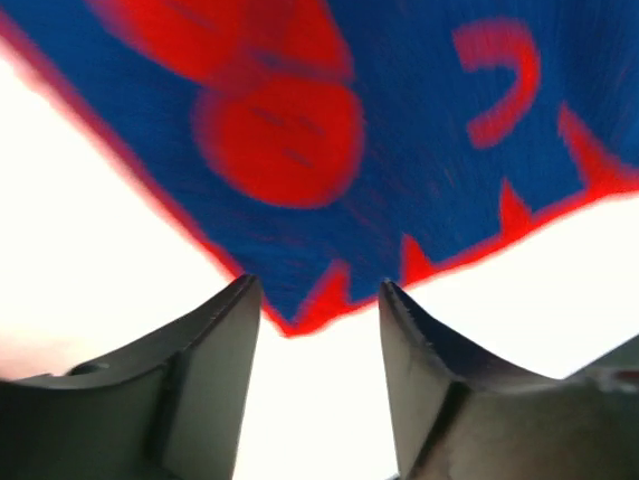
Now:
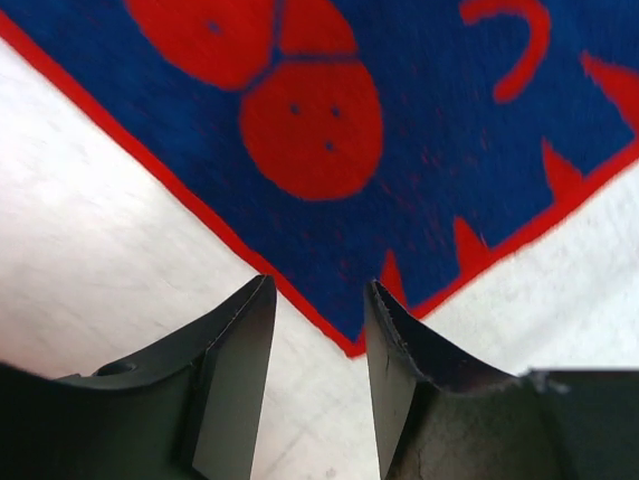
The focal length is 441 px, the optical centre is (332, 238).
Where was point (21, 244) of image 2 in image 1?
out of view
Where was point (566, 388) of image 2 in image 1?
on the gripper
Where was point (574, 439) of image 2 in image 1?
on the gripper
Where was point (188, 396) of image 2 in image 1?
on the gripper
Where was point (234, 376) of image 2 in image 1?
on the gripper
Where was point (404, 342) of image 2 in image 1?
on the gripper
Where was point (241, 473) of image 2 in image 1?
on the gripper
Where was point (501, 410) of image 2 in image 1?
on the gripper
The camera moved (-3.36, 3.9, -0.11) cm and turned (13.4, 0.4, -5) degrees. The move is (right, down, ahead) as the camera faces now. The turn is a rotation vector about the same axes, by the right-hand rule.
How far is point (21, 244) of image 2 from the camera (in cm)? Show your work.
Same point in image 1: out of view, so can't triangulate
Estimated depth ≈ 18.2 cm
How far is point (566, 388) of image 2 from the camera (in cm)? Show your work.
Same point in image 1: it moves with the camera, so can't triangulate
Estimated depth ≈ 3.3 cm
